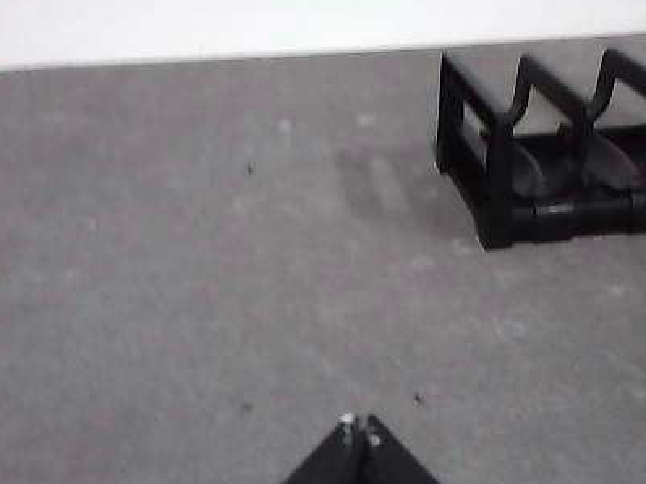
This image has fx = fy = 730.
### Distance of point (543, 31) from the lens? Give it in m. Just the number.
0.773

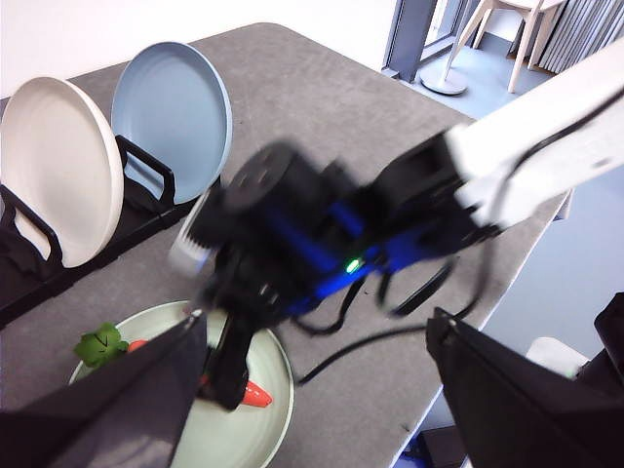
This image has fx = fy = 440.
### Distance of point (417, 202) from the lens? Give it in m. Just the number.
0.265

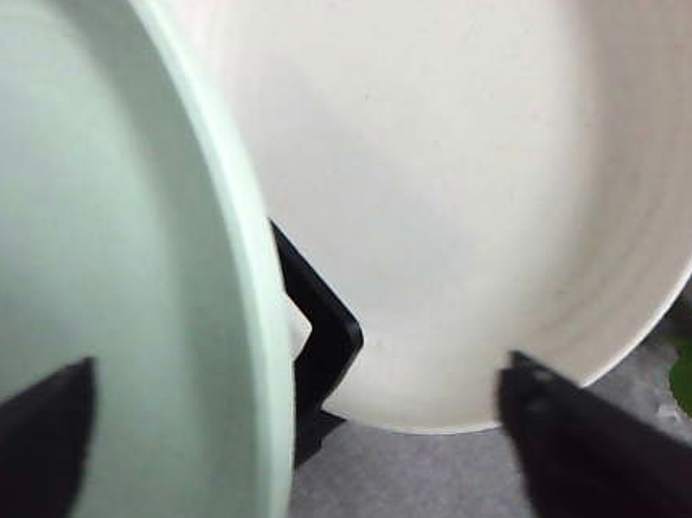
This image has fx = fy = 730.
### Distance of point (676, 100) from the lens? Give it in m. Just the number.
0.178

